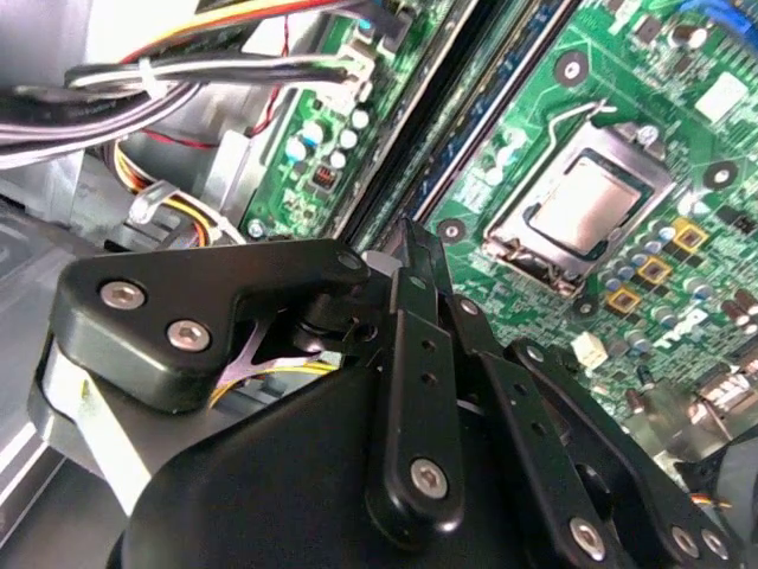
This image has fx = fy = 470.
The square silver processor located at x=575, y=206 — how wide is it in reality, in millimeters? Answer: Approximately 66 millimeters.
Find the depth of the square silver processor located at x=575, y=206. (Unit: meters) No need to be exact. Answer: Approximately 0.19 meters.
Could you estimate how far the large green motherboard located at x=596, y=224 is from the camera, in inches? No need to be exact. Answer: Approximately 7 inches.
